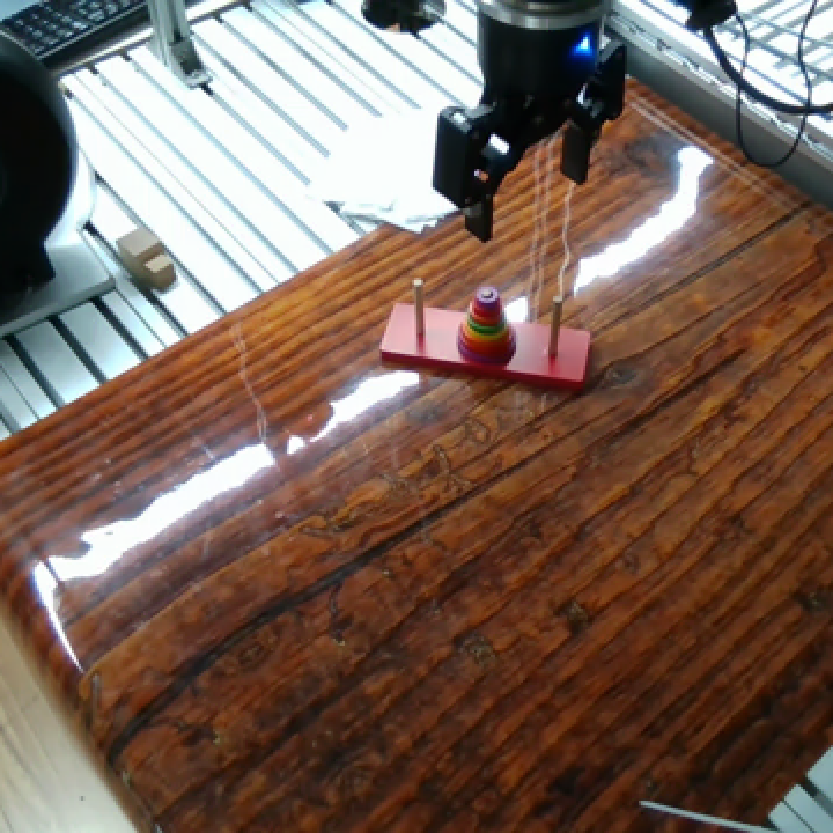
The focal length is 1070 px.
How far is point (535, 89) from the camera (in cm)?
62.9
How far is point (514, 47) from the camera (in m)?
0.612
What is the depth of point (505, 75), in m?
0.628
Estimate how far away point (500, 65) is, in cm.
62.6
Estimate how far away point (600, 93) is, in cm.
73.5
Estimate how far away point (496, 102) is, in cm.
64.4
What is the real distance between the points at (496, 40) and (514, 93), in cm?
3.7
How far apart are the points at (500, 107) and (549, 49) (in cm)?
5.1
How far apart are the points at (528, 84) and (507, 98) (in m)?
0.020
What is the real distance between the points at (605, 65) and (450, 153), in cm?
12.7
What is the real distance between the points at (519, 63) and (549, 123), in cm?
7.3
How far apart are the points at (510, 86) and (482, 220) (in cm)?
10.1
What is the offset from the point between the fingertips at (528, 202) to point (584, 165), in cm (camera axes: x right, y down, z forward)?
3.9, -2.6, 0.0
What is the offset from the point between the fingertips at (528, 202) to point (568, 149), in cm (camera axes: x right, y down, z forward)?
2.8, -3.8, 0.5
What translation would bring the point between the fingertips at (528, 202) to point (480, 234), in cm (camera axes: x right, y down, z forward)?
-3.3, 2.7, -2.5
